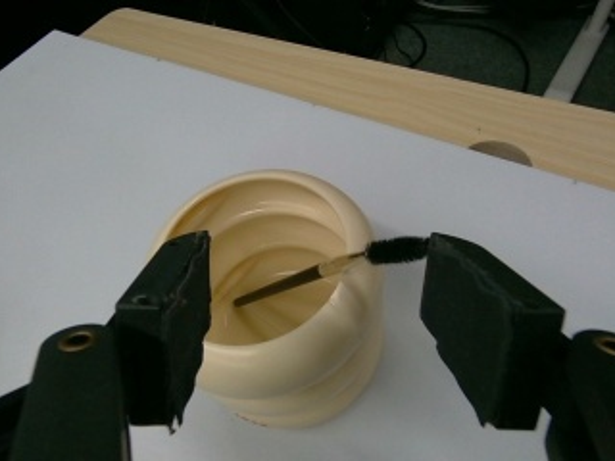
> Is it point 396,327 or the mascara wand @ 321,271 that's closer to the camera?
The nearer one is the mascara wand @ 321,271.
> The pot @ 291,369 — depth?
Somewhere near 147 millimetres.
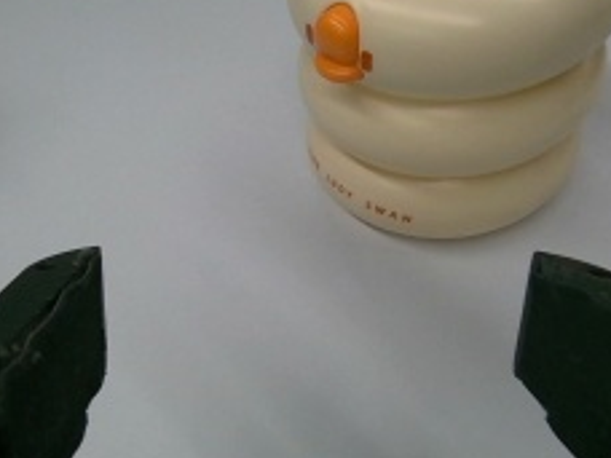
> Is it the pot @ 462,79 or point 156,411 that's closer to the camera?
The nearer one is the pot @ 462,79.
> Point 580,218 — depth?
Somewhere near 224 millimetres.
